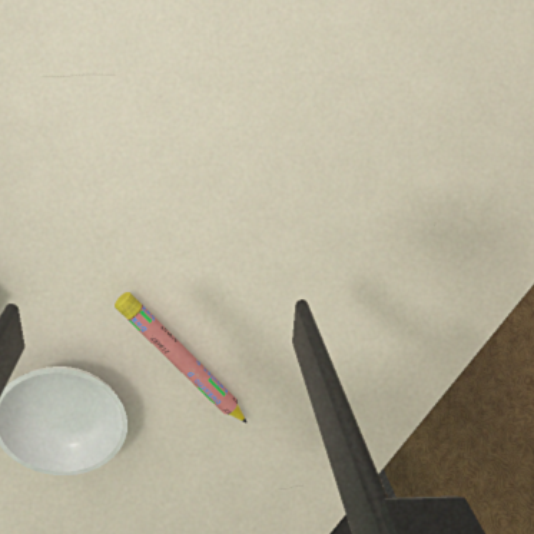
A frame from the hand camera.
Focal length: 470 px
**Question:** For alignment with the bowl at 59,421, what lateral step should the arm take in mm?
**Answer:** left by 73 mm

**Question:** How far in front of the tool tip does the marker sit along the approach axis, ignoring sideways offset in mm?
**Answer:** 99 mm

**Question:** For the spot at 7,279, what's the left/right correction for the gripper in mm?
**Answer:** left by 93 mm

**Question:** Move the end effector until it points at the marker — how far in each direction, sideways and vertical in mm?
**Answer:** right by 1 mm, then down by 94 mm

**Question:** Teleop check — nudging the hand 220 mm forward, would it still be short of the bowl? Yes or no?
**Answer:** no

